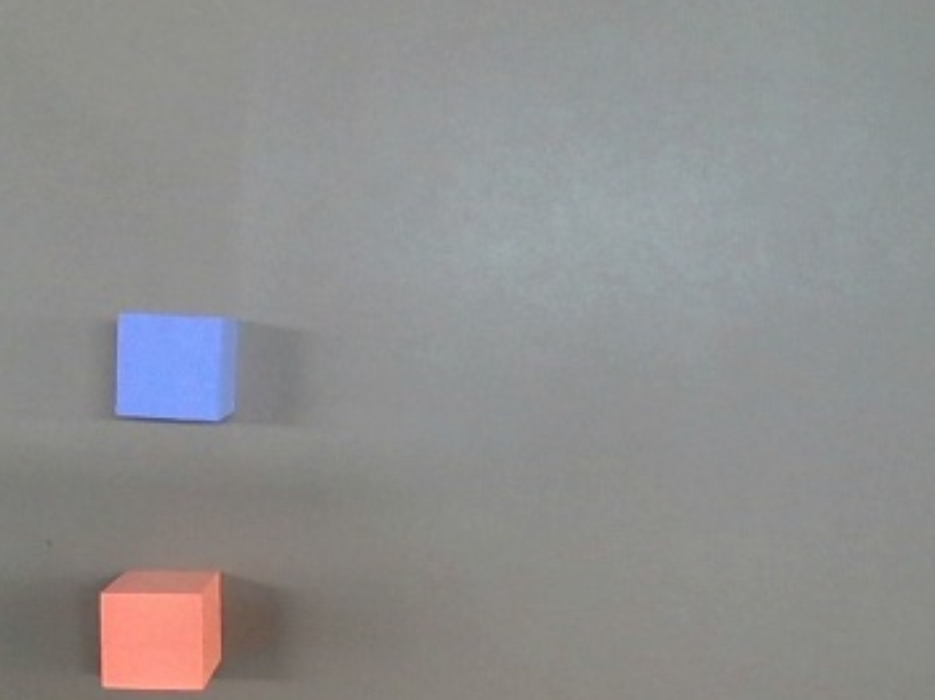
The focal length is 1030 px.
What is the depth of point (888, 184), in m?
0.635
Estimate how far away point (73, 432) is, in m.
0.669
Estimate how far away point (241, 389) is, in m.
0.662
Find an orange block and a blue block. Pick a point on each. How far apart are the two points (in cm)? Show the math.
Orange block: at (161, 616), depth ≈ 62.4 cm
Blue block: at (171, 355), depth ≈ 60.2 cm
Difference in the image plane ≈ 15.6 cm
Depth difference = 62.4 − 60.2 = 2.2 cm
Distance = √(difference in the image plane² + depth difference²) = √(15.6² + 2.2²) = 15.8 cm
